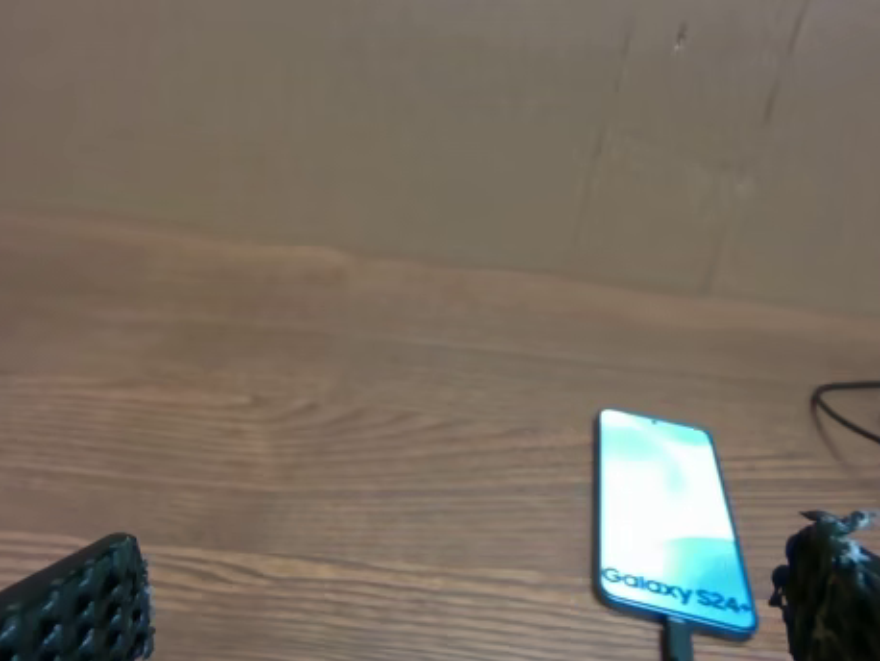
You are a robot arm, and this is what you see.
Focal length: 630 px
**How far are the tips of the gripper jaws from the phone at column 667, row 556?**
10.2 inches

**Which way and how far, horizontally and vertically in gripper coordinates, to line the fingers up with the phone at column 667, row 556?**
4.4 inches right, 6.4 inches down

